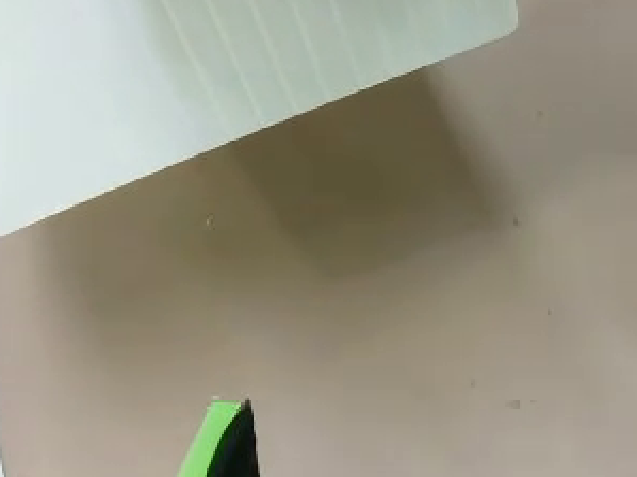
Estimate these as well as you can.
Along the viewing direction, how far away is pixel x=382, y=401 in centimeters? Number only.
42.0
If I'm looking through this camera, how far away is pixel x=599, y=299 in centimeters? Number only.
42.4
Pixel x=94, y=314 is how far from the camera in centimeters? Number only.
47.3
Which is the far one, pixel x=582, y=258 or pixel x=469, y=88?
pixel x=469, y=88
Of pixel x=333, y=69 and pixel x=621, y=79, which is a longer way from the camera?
pixel x=621, y=79
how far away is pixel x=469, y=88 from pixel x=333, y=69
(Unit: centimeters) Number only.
21.5
